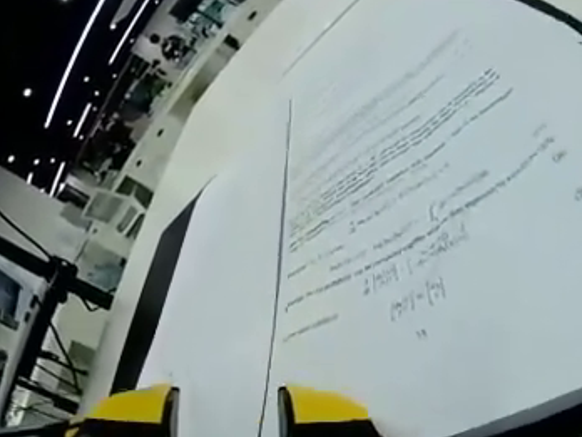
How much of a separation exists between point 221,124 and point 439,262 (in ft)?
1.655

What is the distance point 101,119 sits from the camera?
15.700 ft

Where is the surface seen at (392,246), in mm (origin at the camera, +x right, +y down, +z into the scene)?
(40, 11, 134)

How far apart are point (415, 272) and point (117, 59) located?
238.73 inches

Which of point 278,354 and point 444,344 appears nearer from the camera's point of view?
point 444,344

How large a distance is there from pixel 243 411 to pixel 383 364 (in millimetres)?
76

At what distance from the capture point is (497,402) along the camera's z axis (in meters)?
0.071

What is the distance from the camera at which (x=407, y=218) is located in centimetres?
13.5

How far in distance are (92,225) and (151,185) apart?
0.973 m

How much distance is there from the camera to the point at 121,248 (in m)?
3.271

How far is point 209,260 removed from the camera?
0.932ft

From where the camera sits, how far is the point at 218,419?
15.5 centimetres

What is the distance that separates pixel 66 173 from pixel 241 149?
18.012 feet

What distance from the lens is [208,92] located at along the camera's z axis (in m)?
0.965

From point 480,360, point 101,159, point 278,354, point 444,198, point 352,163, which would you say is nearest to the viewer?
point 480,360

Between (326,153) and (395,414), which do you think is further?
(326,153)

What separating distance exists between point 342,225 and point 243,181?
0.169 meters

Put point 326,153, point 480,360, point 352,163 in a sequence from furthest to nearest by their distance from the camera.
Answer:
point 326,153 > point 352,163 > point 480,360

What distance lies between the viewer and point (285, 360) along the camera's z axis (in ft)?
0.478

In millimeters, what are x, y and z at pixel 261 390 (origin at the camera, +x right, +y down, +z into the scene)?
(-11, 77, 145)

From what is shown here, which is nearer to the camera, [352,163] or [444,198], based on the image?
[444,198]

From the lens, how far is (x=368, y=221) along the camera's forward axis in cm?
15.3

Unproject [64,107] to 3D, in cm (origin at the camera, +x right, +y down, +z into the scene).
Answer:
(-345.3, -181.8, 452.0)
